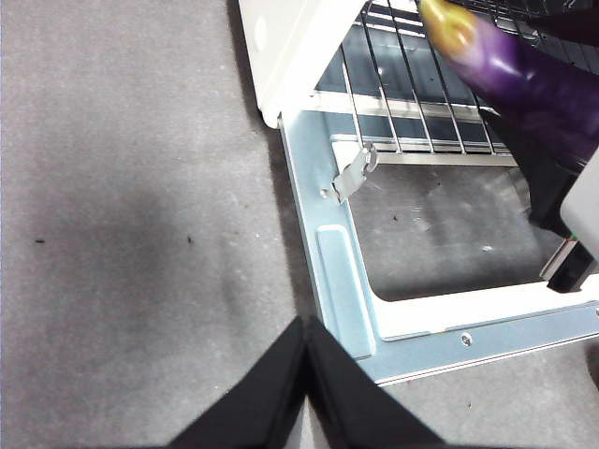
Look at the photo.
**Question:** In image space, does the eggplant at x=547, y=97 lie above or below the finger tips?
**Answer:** Above.

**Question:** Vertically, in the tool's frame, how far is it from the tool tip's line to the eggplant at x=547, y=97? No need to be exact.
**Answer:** Up 2 inches.

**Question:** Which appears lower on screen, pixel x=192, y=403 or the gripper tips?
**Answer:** Pixel x=192, y=403.

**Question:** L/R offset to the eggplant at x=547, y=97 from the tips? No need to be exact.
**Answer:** Right 5 inches.

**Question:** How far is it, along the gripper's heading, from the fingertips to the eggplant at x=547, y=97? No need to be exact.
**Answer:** 5 inches.

